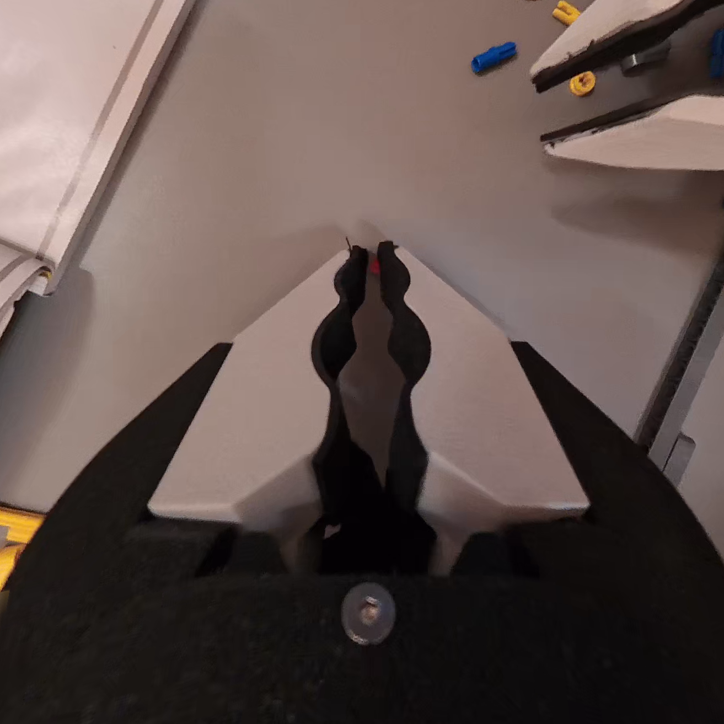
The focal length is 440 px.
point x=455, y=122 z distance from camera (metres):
0.14
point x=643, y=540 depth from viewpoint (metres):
0.06
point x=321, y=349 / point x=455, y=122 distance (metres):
0.10
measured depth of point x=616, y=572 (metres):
0.06
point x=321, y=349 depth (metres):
0.09
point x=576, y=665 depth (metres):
0.05
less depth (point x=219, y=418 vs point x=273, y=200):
point x=219, y=418
